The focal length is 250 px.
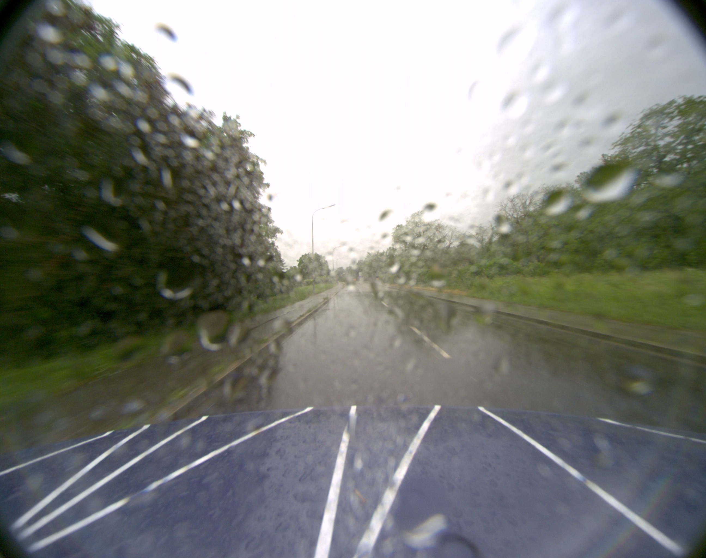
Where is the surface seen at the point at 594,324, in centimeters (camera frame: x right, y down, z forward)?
(743, 133, 768)

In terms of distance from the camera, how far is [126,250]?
538 centimetres

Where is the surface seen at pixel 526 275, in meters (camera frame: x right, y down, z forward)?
(12.65, -0.43, 18.23)

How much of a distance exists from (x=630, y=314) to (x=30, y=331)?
13644 mm

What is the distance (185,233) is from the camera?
5379 millimetres

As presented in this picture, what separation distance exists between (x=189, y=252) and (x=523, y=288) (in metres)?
15.0

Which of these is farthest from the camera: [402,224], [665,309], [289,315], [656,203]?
[402,224]

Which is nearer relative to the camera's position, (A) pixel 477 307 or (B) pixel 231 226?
(B) pixel 231 226

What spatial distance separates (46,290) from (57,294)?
565 mm

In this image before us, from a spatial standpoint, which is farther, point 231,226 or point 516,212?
point 516,212

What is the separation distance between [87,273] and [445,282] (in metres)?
26.3

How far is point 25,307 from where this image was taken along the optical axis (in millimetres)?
3399

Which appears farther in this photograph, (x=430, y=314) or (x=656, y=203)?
(x=656, y=203)

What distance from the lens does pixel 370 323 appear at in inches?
351

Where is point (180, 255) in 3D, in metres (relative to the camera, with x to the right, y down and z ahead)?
(-3.51, -0.52, 5.02)

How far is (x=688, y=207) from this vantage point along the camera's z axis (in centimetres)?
1568

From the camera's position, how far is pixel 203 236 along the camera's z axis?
19.1 ft

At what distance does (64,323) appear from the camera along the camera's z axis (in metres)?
4.66

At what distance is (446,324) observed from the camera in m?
8.73

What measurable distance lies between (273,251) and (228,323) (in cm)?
958

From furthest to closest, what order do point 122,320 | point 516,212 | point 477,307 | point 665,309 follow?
point 516,212 → point 477,307 → point 665,309 → point 122,320

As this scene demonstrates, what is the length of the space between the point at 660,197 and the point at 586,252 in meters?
35.5

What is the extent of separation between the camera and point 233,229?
19.2ft
